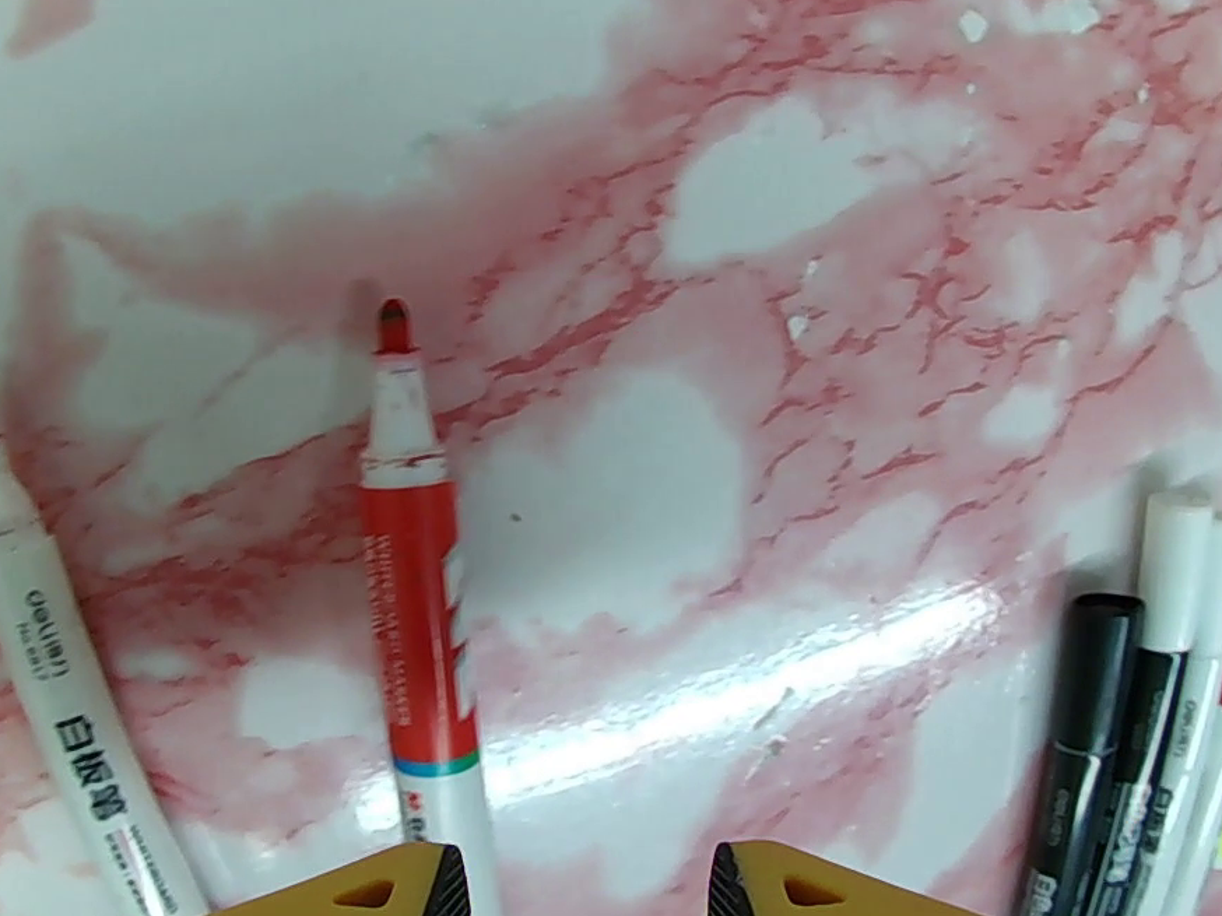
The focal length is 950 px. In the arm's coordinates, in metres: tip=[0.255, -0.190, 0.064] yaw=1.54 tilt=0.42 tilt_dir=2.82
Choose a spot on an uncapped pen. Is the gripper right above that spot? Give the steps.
Uncapped pen: at (425, 590)
Where the gripper would land: (486, 665)
Error right in the image: about -0.011 m
Error up in the image: about 0.018 m
Image right, in the arm's axes = (cos(yaw), sin(yaw)) = (cos(1.54), sin(1.54)) = (0.031, 1.000)
Image up, in the arm's axes = (-sin(yaw), cos(yaw)) = (-1.000, 0.031)
Move = error right * image right + error up * image up = -0.011 * (0.031, 1.000) + 0.018 * (-1.000, 0.031) = (-0.018, -0.010) m
Target = tip + move = (0.255, -0.190) + (-0.018, -0.010) = (0.237, -0.200) m
Distance to move = sqrt((-0.018)^2 + (-0.010)^2) = 0.021 m
Lined up (within 0.02 m)? 0.021 >= 0.02, so no
